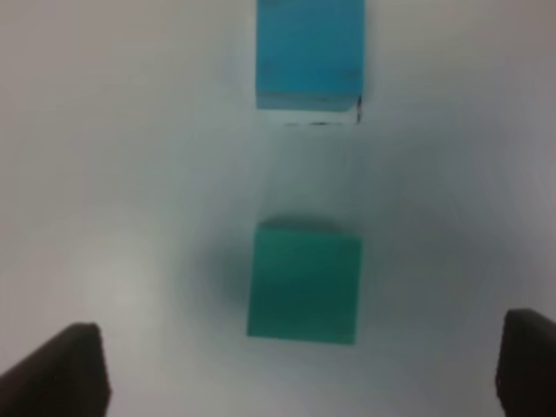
left or right to line up w/ the sky blue cube located at (310, 52)? Right.
What distance along the pointing axis separates the jaws from the teal-green cube located at (304, 285), in mm? 70 mm.
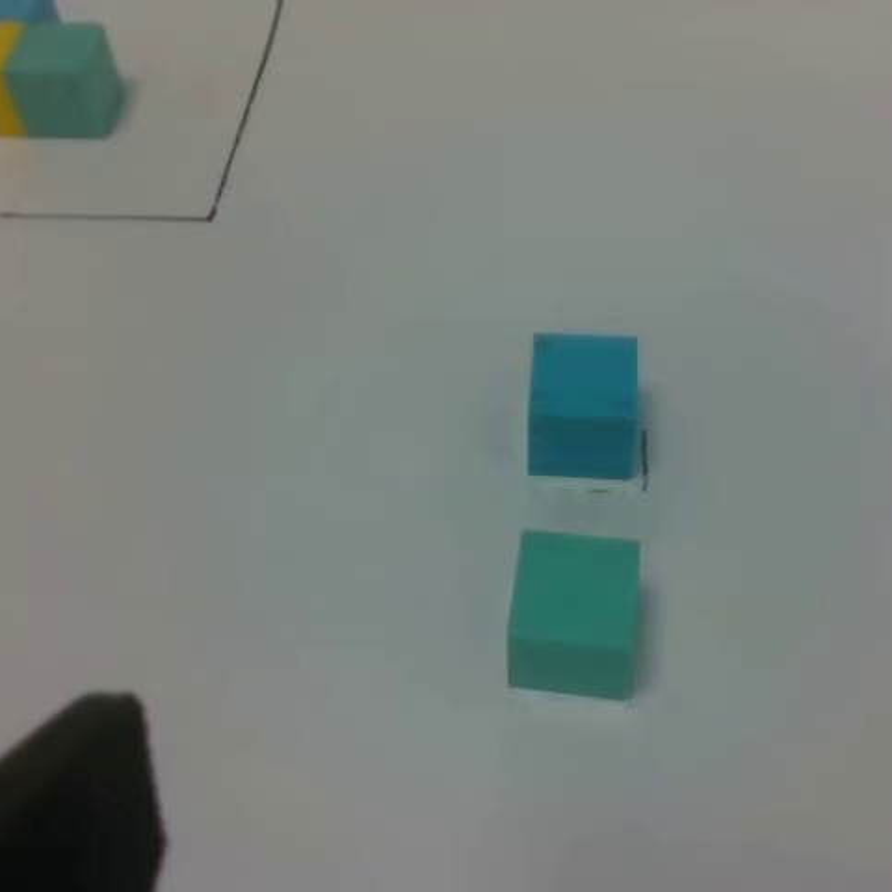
left or right to line up w/ the teal-green cube located at (575, 610)? Right.
What distance along the pointing axis separates the jaws from the sky-blue cube located at (582, 400), in mm? 291 mm.
